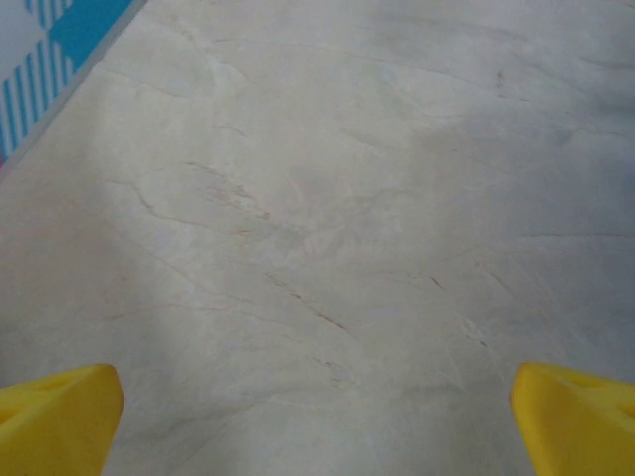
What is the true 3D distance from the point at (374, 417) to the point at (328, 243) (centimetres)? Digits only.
6.9
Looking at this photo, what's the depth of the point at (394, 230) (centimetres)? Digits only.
16.3
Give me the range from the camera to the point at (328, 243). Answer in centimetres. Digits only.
16.5
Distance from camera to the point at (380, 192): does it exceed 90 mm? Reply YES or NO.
YES
